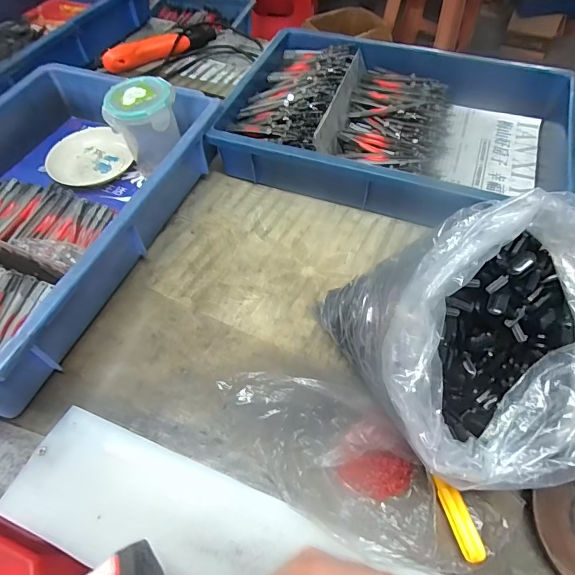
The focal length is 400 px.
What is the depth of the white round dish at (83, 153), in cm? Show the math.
Edges: (45, 158), (133, 158)
Physical size parallel to the image plane ~ 12.2 cm
Size in the image = 133 - 45 = 88 px
Depth = focal length * physical size / size in the image = 400 * 12.2 / 88 = 55.5 cm
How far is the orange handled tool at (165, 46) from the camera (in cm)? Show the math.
Edges: (102, 64), (214, 29)
Physical size parallel to the image plane ~ 20.7 cm
Size in the image = sqrt((214 - 102)**2 + (64 - 29)**2) = 117 px
Depth = focal length * physical size / size in the image = 400 * 20.7 / 117 = 70.8 cm
